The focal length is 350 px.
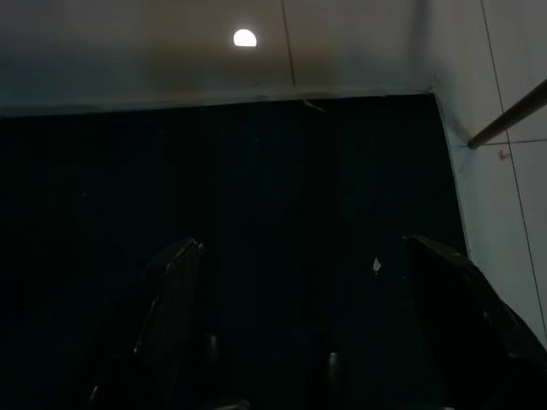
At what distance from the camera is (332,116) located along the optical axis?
80.0 cm

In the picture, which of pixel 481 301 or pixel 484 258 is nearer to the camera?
pixel 481 301

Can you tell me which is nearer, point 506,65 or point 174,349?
point 174,349

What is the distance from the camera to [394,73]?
841 millimetres

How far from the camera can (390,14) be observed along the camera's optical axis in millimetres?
853

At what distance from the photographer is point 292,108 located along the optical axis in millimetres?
782

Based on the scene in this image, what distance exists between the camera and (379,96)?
829 mm

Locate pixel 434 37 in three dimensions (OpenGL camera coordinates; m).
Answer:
(0.394, 0.425, -0.876)

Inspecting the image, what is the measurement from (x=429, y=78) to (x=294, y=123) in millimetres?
372

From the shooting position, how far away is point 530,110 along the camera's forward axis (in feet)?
2.299

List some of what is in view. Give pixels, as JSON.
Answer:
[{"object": "black mat", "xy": [256, 214]}]

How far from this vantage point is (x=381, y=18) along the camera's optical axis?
33.32 inches

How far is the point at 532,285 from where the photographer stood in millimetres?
875

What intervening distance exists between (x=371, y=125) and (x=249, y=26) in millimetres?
355

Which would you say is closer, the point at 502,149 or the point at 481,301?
the point at 481,301

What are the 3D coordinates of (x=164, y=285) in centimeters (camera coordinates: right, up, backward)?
(-2.7, -1.9, -8.3)

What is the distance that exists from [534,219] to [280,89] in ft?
2.396

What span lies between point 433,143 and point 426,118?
0.064m
